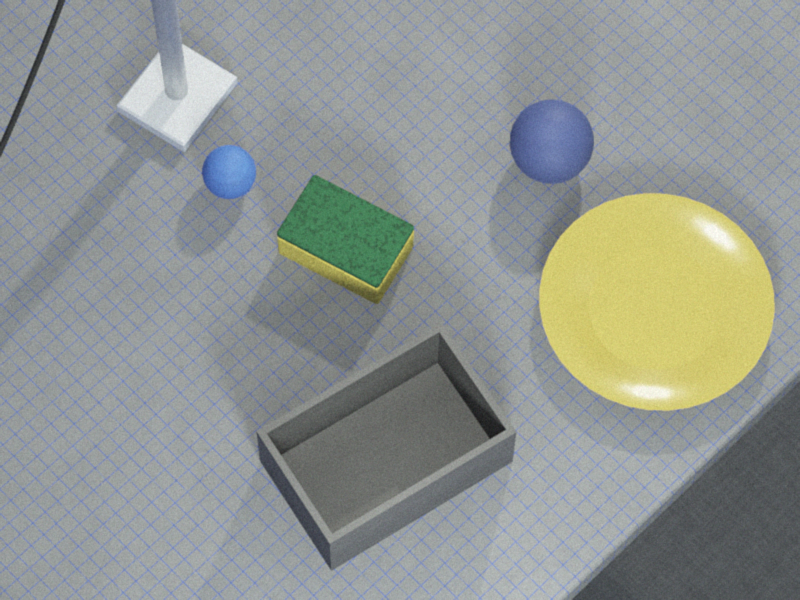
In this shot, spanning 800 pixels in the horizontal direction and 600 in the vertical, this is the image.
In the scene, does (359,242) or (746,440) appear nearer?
(359,242)

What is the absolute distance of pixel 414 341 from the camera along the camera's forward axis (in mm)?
2167

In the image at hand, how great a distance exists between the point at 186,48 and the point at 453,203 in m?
0.252

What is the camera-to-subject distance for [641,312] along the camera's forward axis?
7.368 feet

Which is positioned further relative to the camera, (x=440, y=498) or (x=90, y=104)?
(x=90, y=104)

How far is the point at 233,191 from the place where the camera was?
225.7cm

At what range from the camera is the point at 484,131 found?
7.579 ft

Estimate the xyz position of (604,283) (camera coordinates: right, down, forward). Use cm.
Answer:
(16.0, -1.3, 225.5)

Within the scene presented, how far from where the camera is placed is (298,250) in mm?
2237

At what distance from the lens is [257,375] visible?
7.309ft

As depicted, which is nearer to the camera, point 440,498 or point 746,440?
point 440,498

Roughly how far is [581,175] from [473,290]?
13.3 centimetres

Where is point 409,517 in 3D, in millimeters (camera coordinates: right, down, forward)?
(7, 164, 2168)

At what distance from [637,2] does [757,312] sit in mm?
293

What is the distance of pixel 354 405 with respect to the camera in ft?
7.220

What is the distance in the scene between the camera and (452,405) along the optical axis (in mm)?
2216

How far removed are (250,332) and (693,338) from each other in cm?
34.5

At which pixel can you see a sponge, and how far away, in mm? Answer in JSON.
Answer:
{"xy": [345, 239], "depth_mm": 2230}
